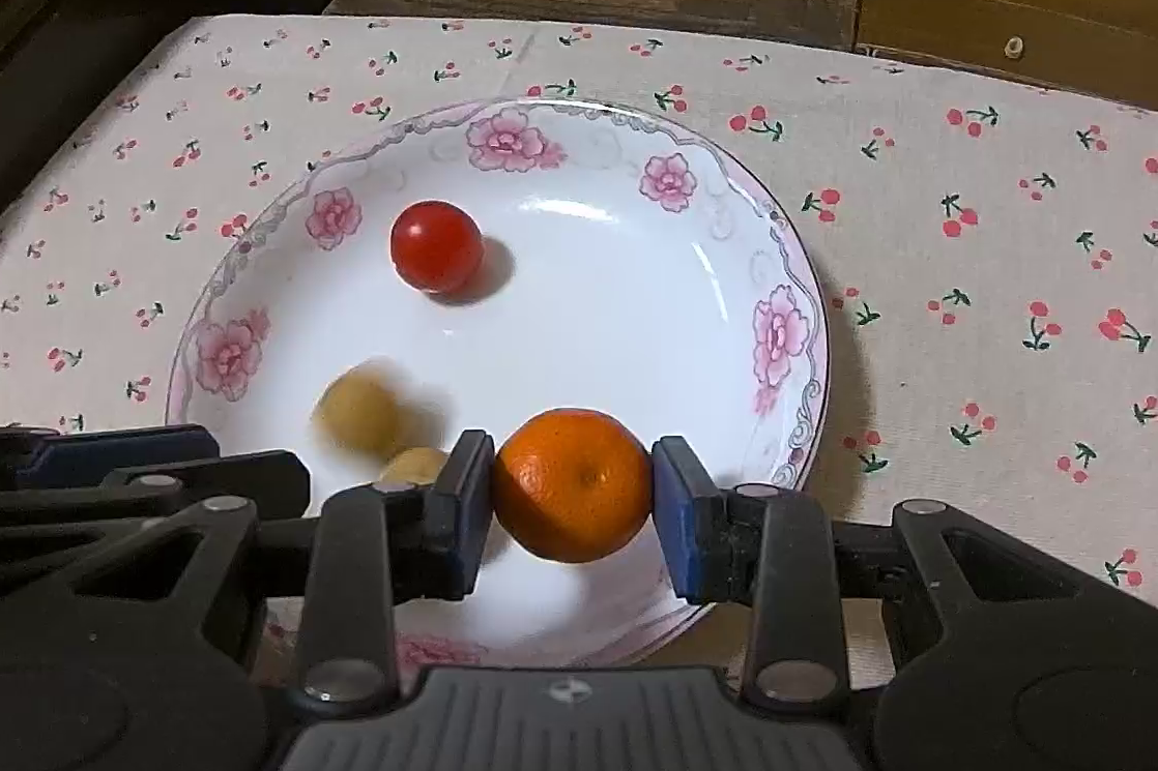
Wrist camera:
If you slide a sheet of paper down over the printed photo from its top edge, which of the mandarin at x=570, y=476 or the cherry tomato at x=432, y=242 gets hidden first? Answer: the cherry tomato
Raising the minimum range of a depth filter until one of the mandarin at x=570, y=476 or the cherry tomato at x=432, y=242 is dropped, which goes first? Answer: the mandarin
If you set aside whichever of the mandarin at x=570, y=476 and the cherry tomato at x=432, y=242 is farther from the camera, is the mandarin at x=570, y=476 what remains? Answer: yes
